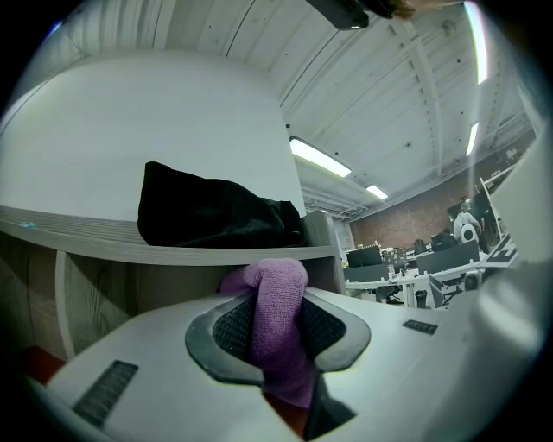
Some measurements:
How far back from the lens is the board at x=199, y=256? It's about 7.8 cm away.
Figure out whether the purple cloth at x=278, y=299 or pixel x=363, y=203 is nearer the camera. Going with the purple cloth at x=278, y=299.
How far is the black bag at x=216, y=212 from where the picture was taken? Its depth is about 14.1 cm.
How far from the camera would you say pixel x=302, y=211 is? It's roughly 34.1 cm from the lens.
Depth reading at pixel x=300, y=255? 11.9 cm from the camera.
